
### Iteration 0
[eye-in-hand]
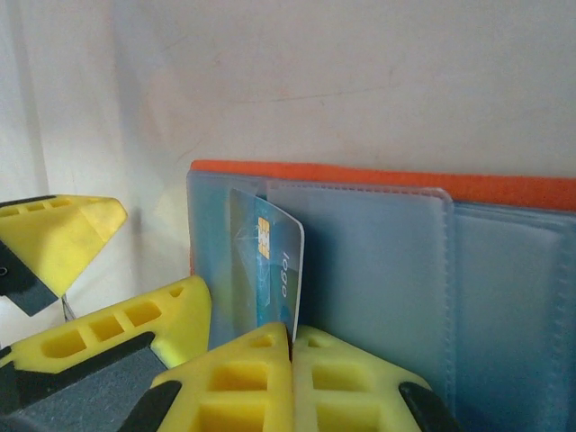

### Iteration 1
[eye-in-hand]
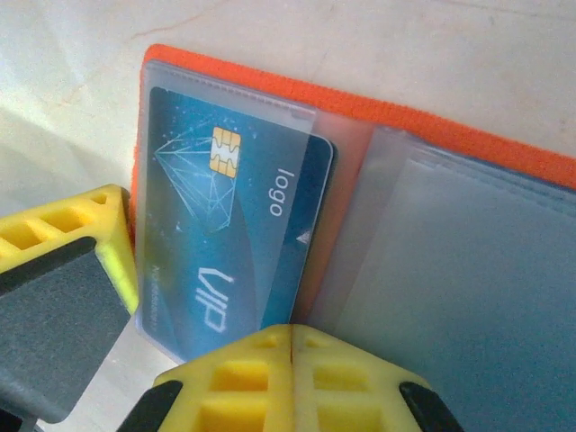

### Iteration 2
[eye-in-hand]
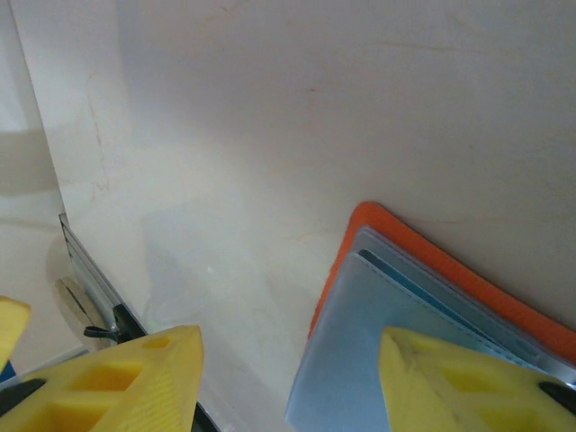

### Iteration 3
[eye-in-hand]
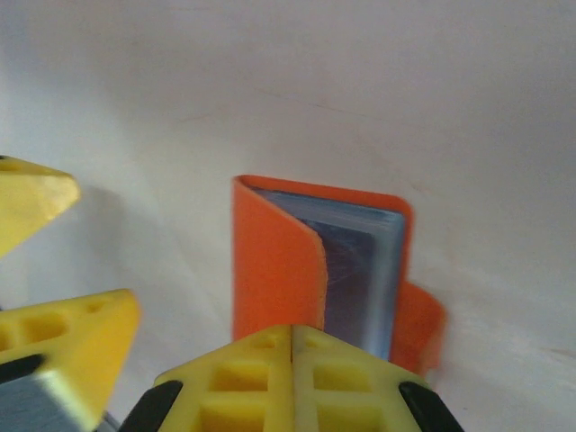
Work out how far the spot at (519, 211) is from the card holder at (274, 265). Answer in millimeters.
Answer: 90 millimeters
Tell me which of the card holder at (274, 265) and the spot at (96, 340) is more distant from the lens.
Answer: the card holder at (274, 265)
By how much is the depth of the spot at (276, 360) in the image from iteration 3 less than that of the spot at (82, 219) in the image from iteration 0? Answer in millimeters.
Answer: 121 millimeters
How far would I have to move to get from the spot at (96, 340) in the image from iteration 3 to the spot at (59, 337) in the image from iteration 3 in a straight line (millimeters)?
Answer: 10 millimeters
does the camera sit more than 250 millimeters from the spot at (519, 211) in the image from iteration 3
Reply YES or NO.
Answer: NO
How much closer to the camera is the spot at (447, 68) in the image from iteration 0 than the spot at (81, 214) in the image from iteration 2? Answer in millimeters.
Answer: 356 millimeters
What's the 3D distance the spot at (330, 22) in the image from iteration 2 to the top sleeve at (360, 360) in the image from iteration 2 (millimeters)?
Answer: 106 millimeters
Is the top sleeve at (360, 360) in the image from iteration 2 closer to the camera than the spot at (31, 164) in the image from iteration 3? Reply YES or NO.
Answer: YES
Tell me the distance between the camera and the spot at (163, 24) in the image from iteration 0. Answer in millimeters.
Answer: 152 millimeters
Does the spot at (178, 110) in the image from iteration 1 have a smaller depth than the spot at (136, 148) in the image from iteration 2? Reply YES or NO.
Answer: YES
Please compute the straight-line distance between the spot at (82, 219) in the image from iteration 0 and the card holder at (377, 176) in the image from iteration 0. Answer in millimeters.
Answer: 175 millimeters
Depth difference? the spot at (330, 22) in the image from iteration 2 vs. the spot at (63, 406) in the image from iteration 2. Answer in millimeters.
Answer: 42 millimeters
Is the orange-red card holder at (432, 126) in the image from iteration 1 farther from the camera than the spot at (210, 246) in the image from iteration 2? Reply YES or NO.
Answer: NO
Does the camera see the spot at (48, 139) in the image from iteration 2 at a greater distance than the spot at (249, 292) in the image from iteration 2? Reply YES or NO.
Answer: YES
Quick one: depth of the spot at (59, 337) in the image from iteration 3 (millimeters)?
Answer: 96 millimeters
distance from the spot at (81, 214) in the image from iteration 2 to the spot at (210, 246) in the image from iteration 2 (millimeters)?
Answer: 302 millimeters
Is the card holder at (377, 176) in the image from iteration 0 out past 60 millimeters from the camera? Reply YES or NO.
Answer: YES
